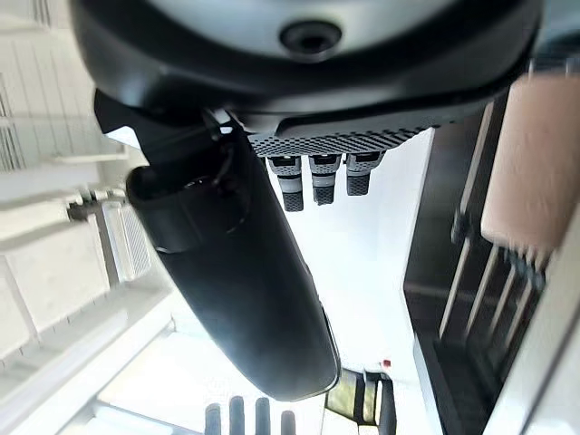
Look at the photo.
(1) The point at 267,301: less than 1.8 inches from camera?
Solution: Nope.
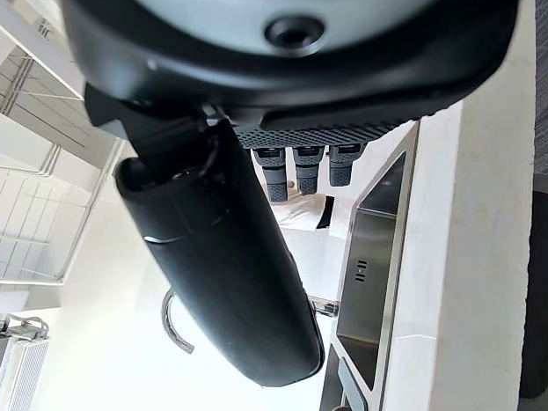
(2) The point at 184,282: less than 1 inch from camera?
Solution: Nope.
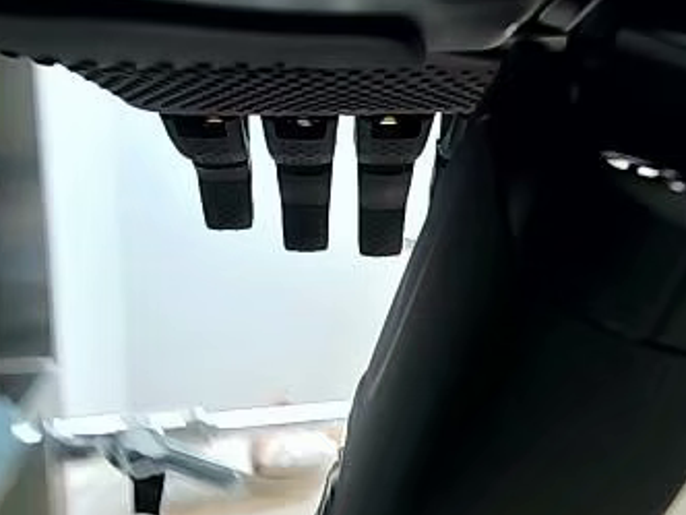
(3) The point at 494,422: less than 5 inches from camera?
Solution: Yep.
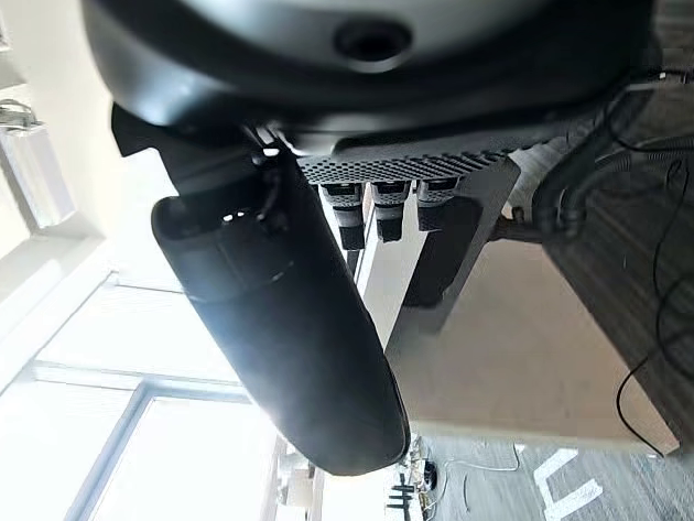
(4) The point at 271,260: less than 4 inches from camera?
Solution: Yep.
